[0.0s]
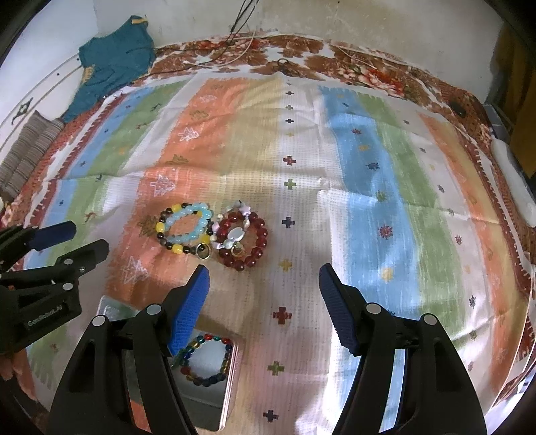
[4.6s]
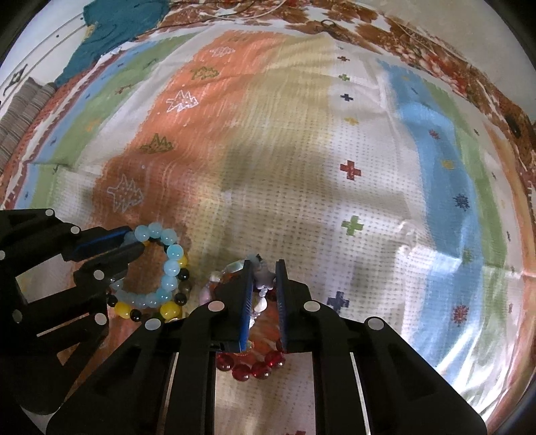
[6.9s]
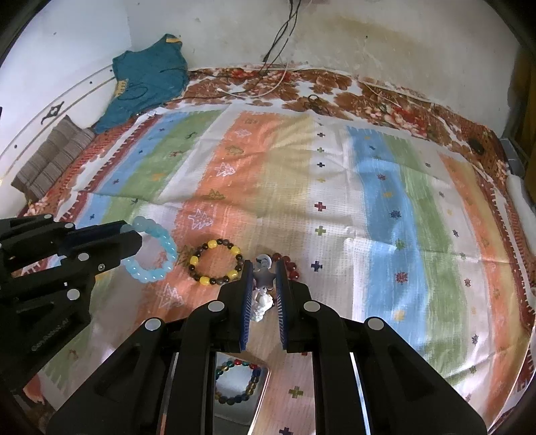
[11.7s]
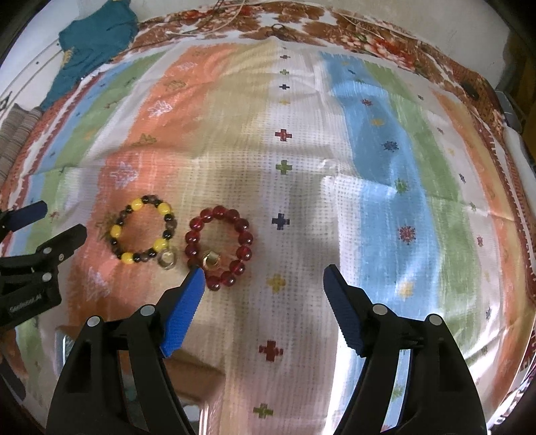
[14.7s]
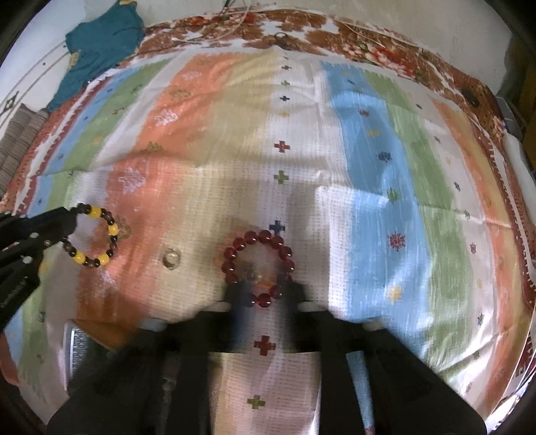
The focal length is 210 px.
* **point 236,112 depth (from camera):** 28.1 cm
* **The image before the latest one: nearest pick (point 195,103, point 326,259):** Point 326,259
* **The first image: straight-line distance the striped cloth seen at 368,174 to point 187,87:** 51.3 cm
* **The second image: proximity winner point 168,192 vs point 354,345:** Point 354,345
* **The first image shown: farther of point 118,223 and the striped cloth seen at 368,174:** The striped cloth seen at 368,174
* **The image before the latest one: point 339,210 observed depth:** 19.6 cm
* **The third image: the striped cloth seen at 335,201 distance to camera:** 35.1 cm
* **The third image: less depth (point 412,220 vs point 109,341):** Point 109,341
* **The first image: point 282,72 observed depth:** 52.1 cm
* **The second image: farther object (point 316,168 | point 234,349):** Point 316,168
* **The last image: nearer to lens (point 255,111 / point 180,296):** Point 180,296
